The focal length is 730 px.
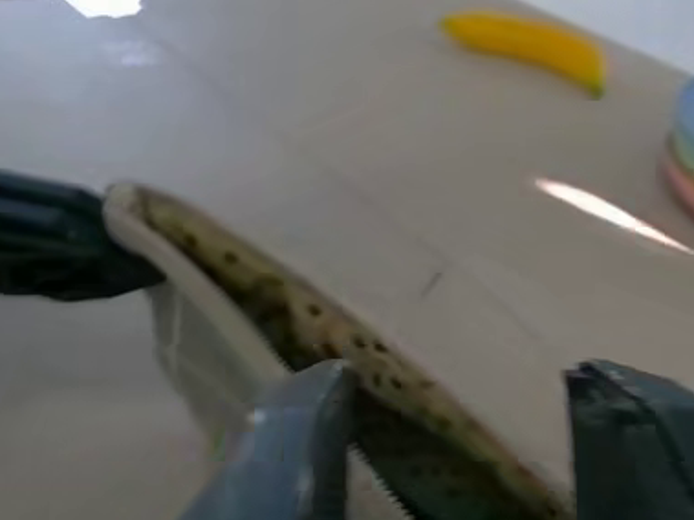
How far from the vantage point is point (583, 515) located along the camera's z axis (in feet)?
0.285

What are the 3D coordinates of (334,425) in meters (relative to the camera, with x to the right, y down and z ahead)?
(-0.001, 0.019, 0.082)

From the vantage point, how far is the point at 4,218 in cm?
19.8

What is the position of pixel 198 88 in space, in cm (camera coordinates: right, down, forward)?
(-10.6, -12.3, 54.0)

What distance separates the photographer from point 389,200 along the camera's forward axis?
0.431 m

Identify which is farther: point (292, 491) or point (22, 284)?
point (22, 284)

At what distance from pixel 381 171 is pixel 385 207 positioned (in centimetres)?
4.3

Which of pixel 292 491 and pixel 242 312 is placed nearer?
pixel 292 491

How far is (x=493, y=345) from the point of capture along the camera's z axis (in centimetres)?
33.0

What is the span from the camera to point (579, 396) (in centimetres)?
8.7

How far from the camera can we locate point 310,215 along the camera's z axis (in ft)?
1.353

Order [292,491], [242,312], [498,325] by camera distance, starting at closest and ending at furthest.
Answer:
[292,491]
[242,312]
[498,325]

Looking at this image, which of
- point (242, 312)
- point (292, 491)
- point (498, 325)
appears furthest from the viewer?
point (498, 325)

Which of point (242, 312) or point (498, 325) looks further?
point (498, 325)

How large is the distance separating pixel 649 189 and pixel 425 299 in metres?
0.200

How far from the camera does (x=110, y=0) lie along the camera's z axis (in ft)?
2.243

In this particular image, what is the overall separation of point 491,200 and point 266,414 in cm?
37.6

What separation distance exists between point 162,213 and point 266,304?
0.118 ft

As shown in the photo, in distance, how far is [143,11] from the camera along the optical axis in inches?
26.27

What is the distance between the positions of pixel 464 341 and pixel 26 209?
0.649 feet

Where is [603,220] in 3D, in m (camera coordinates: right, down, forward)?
(0.154, -0.023, 0.428)

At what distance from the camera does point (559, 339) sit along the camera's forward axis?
335 millimetres
